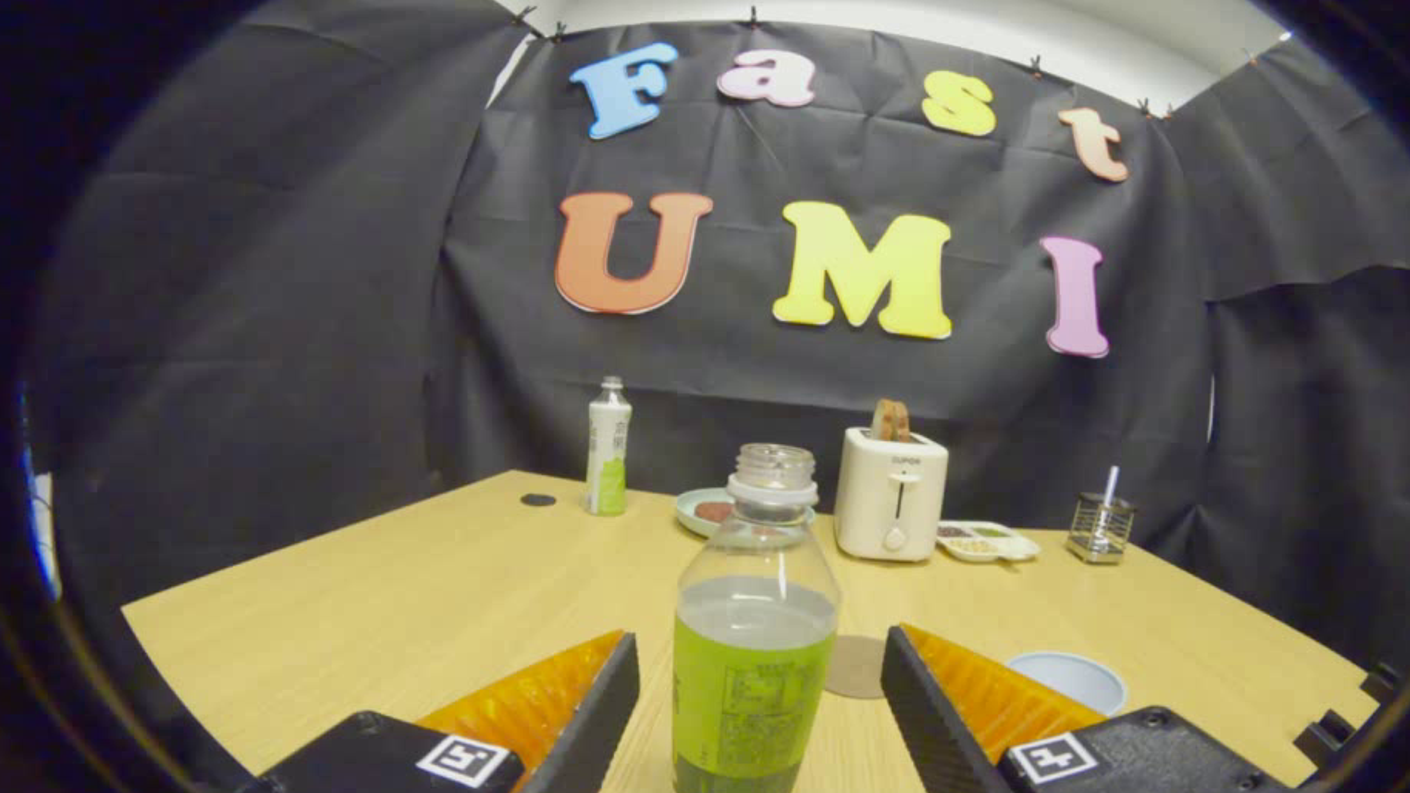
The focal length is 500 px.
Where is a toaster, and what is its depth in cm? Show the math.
Position in the image: (892, 494)
Opposite edges: (836, 489), (942, 503)
Span in pixels = √((942 - 836)² + (503 - 489)²) = 107 px
Physical span ≈ 13.8 cm
Distance from the camera = focal length · physical span / span in pixels = 500 · 13.8 / 107 = 64.5 cm
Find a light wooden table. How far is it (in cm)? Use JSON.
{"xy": [412, 600], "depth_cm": 32.3}
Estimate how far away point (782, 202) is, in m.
0.909
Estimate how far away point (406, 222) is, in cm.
70.1
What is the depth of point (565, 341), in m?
0.899
